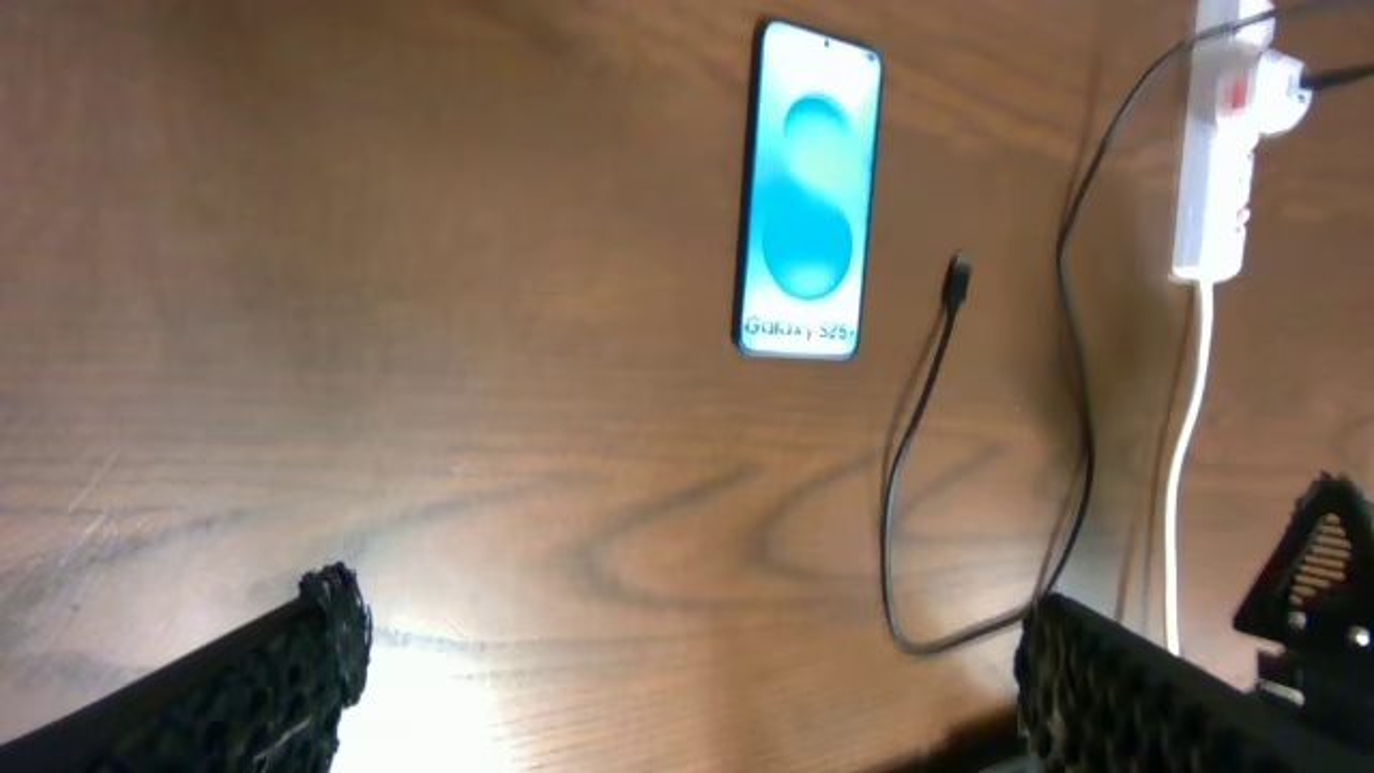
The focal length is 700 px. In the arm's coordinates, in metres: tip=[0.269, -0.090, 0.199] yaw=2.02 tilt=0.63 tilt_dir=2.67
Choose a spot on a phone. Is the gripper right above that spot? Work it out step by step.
Phone: at (819, 74)
Spot straight below the gripper: (420, 430)
Gap right in the picture ≈ 0.185 m
Gap up in the picture ≈ 0.165 m
Picture right, in the arm's axes = (cos(yaw), sin(yaw)) = (cos(2.02), sin(2.02)) = (-0.434, 0.901)
Picture up, in the arm's axes = (-sin(yaw), cos(yaw)) = (-0.901, -0.434)
Move = gap right * picture right + gap up * picture up = 0.185 * (-0.434, 0.901) + 0.165 * (-0.901, -0.434) = (-0.229, 0.095) m
Target = tip + move = (0.269, -0.090) + (-0.229, 0.095) = (0.040, 0.005) m
Distance to move = sqrt((-0.229)^2 + 0.095^2) = 0.248 m
Lined up (within 0.02 m)? 0.248 >= 0.02, so no
